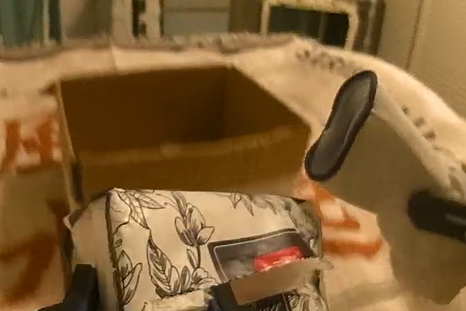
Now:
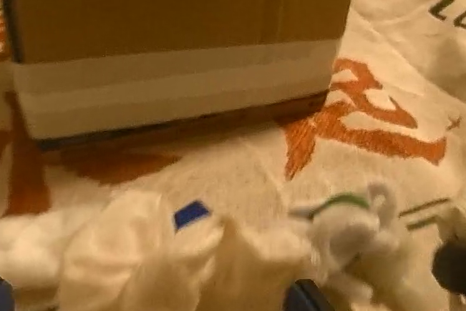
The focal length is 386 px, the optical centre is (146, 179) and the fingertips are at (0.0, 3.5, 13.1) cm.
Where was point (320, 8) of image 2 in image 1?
[282, 160]
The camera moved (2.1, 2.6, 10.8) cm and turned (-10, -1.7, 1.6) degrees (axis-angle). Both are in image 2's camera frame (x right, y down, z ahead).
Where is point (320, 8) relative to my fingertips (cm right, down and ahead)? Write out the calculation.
In image 1: (282, 160)
Lens distortion: too large to triangulate
Estimated depth ~ 19.6 cm
Right of the camera ~ 10.3 cm
Down from the camera ~ -10.1 cm
Offset = (right, down, depth) - fingertips = (10.3, -10.1, 19.6) - (0.0, 3.5, 13.1) = (10.3, -13.6, 6.5) cm
Between the fingers? no
